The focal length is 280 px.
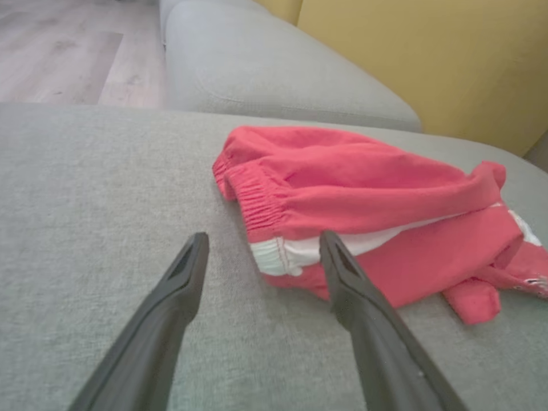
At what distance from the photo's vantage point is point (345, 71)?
0.737 meters

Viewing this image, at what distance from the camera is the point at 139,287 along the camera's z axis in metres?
0.137

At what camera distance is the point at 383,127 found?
24.43 inches

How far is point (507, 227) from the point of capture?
17.9 cm

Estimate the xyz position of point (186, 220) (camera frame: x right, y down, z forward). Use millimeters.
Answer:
(-56, 10, 178)

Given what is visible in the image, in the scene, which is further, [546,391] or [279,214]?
[546,391]

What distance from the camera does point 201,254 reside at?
0.095 metres

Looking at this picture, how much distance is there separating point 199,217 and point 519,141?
865 millimetres

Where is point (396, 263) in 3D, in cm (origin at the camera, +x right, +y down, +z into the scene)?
(7.2, 3.4, 16.5)

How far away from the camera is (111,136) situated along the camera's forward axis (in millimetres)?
238

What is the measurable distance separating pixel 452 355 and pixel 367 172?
0.115 metres

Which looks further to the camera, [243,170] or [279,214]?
[243,170]

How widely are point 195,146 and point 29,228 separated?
0.140 metres

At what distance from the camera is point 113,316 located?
0.124 meters

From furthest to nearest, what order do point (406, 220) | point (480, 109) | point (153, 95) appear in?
1. point (153, 95)
2. point (480, 109)
3. point (406, 220)

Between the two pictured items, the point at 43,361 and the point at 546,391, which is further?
the point at 546,391

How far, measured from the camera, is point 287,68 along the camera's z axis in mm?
613

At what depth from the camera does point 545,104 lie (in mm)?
640

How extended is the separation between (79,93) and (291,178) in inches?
50.27

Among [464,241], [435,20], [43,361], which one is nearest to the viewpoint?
[43,361]

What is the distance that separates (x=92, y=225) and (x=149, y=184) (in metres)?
0.050

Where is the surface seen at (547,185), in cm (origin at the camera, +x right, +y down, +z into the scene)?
(42.1, -3.1, 42.9)

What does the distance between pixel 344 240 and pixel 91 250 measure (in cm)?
13.5
